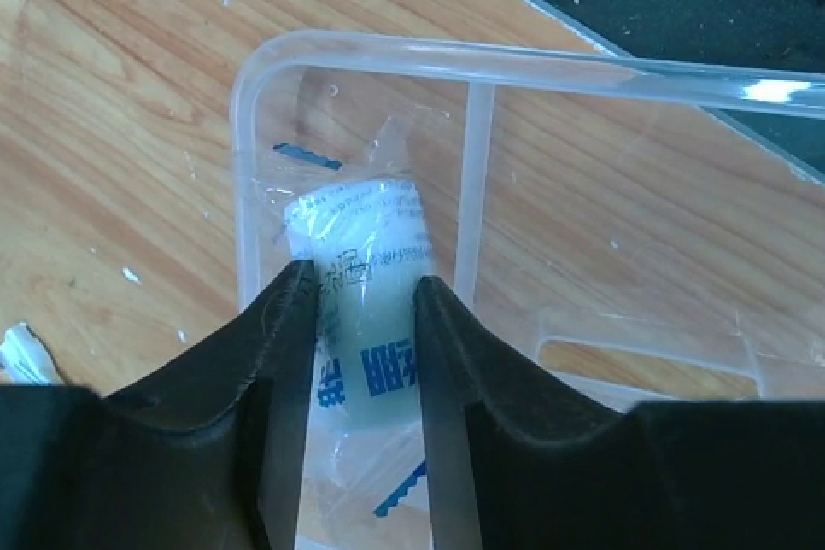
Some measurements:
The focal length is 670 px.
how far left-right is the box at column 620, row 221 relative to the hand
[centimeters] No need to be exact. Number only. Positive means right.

+6

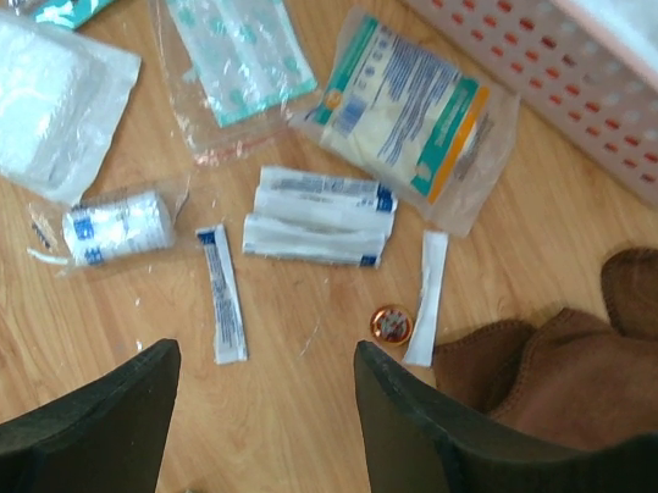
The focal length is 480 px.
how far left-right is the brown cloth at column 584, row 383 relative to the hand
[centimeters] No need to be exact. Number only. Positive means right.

+18

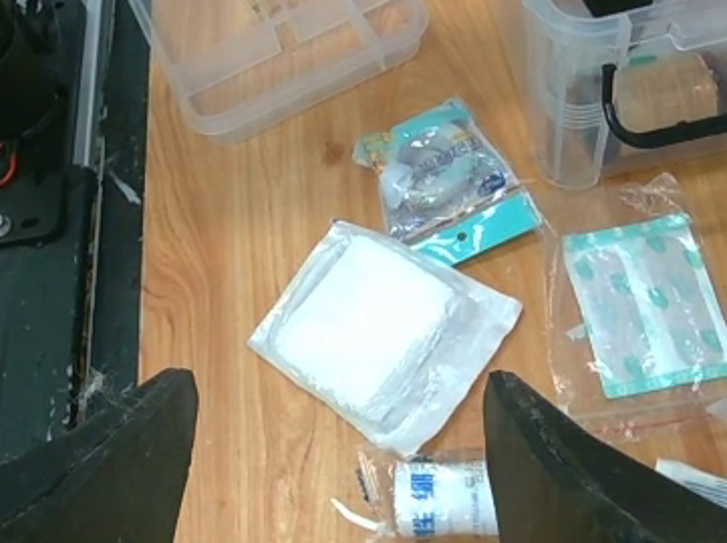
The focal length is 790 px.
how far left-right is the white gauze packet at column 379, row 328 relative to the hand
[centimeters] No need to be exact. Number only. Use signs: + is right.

+1

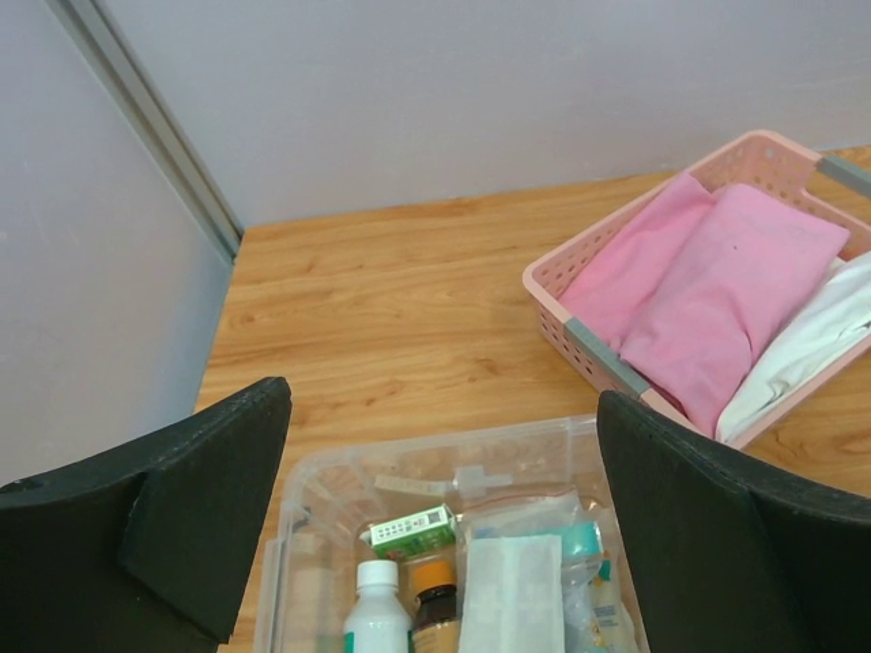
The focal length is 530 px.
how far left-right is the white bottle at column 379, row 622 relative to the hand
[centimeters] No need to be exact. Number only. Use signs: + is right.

-4

